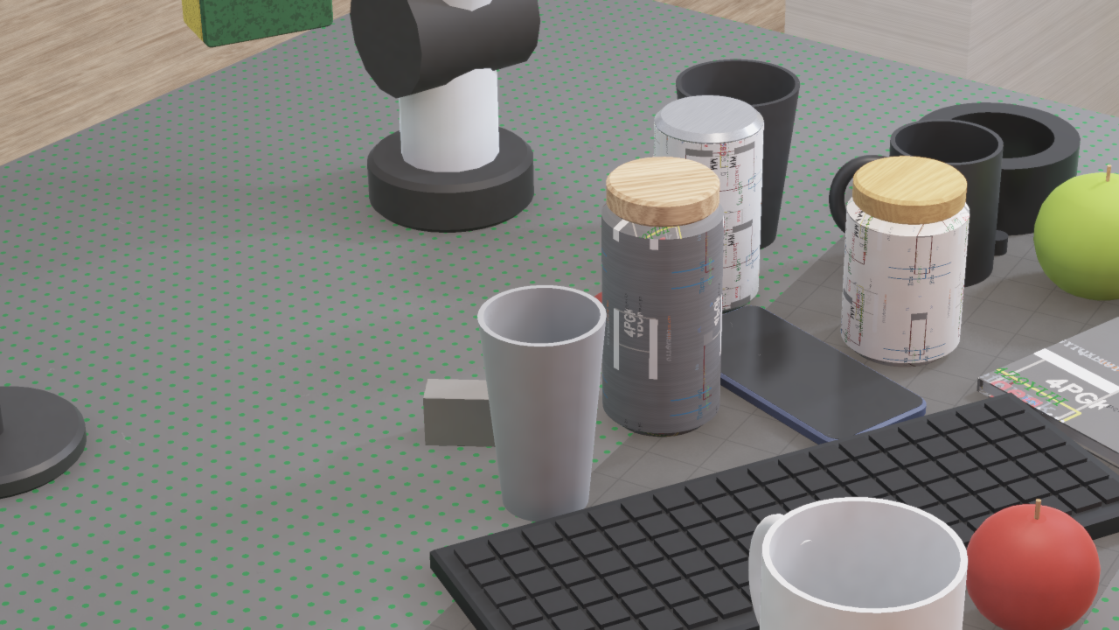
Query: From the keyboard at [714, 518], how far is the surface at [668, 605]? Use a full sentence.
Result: The surface at [668, 605] lies at a distance from the keyboard at [714, 518] of about 8.1 cm.
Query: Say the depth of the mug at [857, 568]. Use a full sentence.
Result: The camera is separated from the mug at [857, 568] by 105.5 cm.
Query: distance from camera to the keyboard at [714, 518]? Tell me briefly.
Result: The keyboard at [714, 518] is at a depth of 119.6 cm.
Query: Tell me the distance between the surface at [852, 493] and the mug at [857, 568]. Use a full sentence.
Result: A straight line from the surface at [852, 493] to the mug at [857, 568] would be 16.2 cm long.
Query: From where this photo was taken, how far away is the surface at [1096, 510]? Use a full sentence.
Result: The surface at [1096, 510] appears at a camera distance of 120.0 cm.
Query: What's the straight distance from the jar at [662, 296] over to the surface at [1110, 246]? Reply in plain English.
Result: Straight-line distance, the jar at [662, 296] to the surface at [1110, 246]: 31.0 cm.
